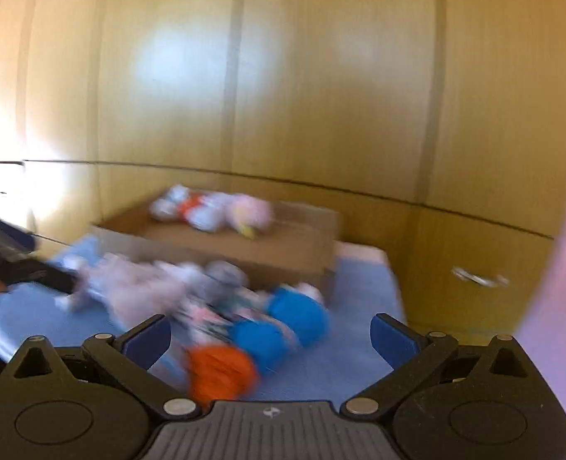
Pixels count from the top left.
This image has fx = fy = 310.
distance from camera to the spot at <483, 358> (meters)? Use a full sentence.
The distance between the lens and the spot at <483, 358> is 0.065 m.
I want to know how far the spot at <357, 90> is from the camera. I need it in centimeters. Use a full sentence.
The distance from the camera to the spot at <357, 90> is 38.8 cm.
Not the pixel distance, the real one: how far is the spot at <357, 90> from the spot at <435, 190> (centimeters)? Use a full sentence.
distance from the spot at <357, 90> to the spot at <435, 190> is roughly 18.0 cm
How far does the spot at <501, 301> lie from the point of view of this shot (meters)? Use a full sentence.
The estimated depth of the spot at <501, 301> from the camera is 0.441 m.
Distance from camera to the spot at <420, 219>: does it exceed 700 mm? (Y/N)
N
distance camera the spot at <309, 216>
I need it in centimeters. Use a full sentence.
The camera sees the spot at <309, 216> at a depth of 46.3 cm.
